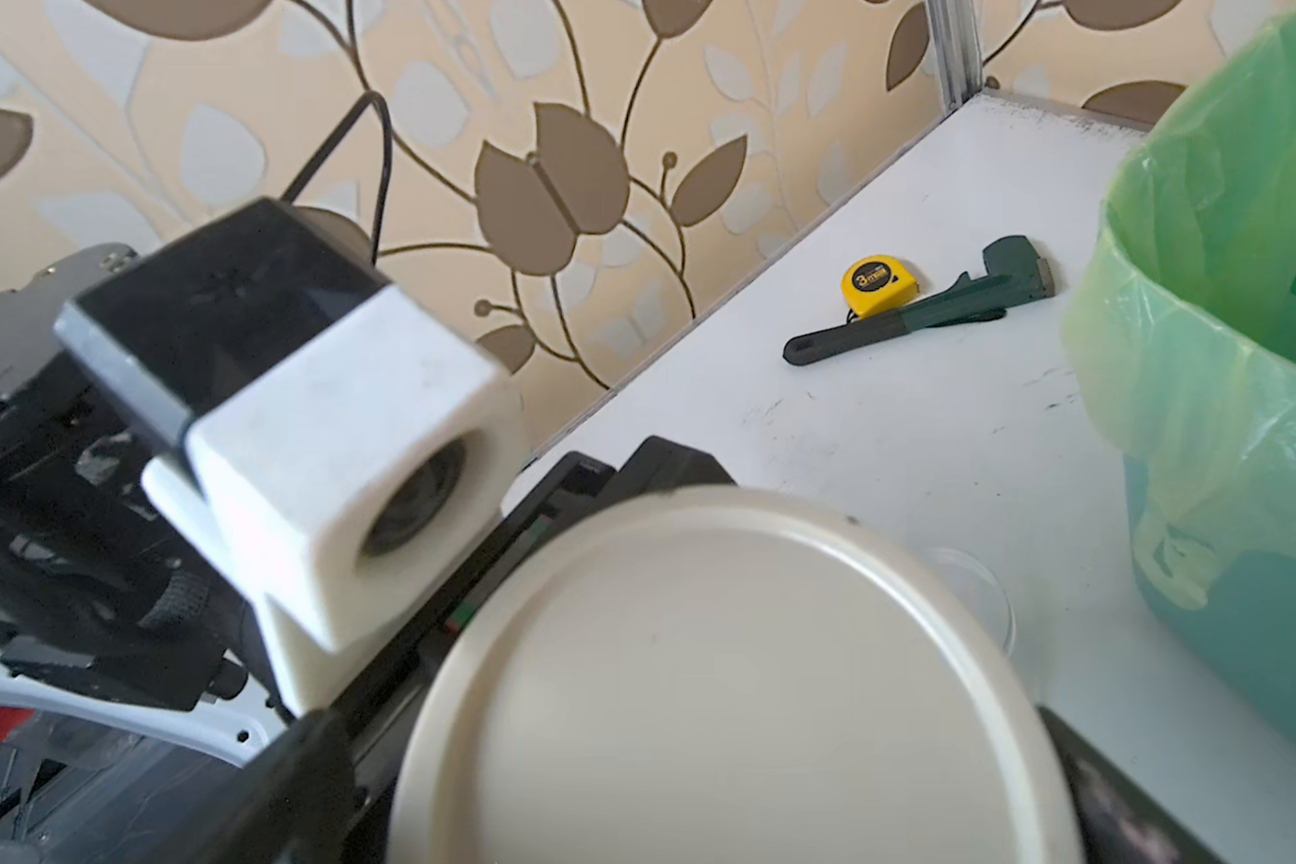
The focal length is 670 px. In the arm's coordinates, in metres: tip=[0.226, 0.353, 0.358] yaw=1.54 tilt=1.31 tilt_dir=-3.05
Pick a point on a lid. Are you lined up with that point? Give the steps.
Lid: at (729, 818)
Spot straight below the gripper: (670, 749)
Gap right in the image: about 0.008 m
Gap up in the image: about -0.009 m
Image right, in the arm's axes = (cos(yaw), sin(yaw)) = (cos(1.54), sin(1.54)) = (0.031, 1.000)
Image up, in the arm's axes = (-sin(yaw), cos(yaw)) = (-1.000, 0.031)
Move = gap right * image right + gap up * image up = 0.008 * (0.031, 1.000) + (-0.009) * (-1.000, 0.031) = (0.009, 0.008) m
New position = tip + move = (0.226, 0.353) + (0.009, 0.008) = (0.235, 0.361) m
Length of the move = sqrt(0.009^2 + 0.008^2) = 0.012 m
Lined up (within 0.02 m)? 0.012 < 0.02, so yes
